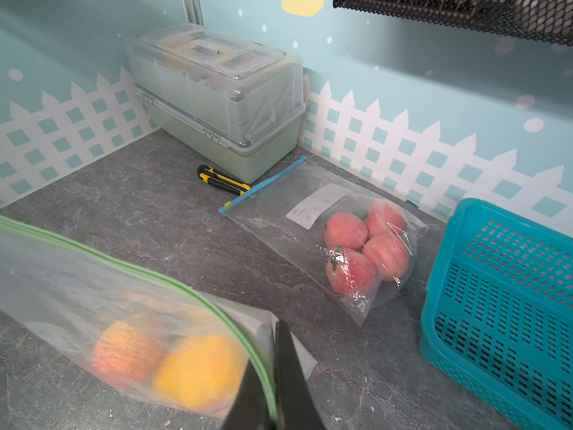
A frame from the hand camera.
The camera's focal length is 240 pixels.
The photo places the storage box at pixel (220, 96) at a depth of 429 mm.
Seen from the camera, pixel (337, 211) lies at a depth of 441 mm.
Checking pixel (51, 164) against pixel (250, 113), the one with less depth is pixel (250, 113).
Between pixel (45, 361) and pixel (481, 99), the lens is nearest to pixel (45, 361).
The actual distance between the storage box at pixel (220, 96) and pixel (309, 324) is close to 396 mm.
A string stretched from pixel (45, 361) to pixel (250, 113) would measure 476 mm.
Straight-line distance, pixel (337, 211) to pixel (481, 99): 290 mm.
